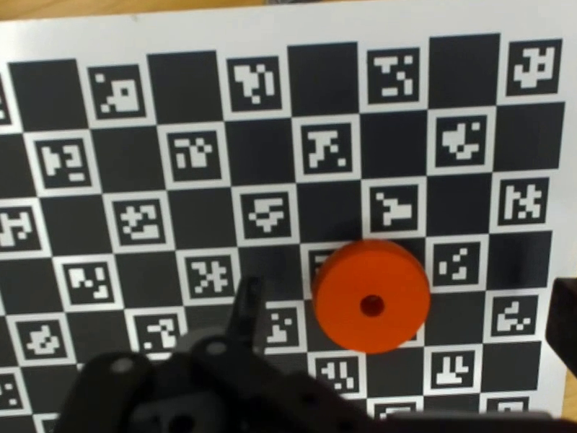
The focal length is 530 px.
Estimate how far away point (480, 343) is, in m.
0.181
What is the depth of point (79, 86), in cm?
15.4
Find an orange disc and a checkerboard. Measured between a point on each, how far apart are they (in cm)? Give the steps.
Orange disc: at (369, 283), depth: about 16.2 cm
Checkerboard: at (107, 162), depth: about 16.1 cm
Difference across the image: about 8.8 cm
Depth difference = 16.2 - 16.1 = 0.1 cm
Total distance = sqrt(difference across the image^2 + depth difference^2) = sqrt(8.8^2 + 0.1^2) = 8.8 cm
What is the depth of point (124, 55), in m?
0.151
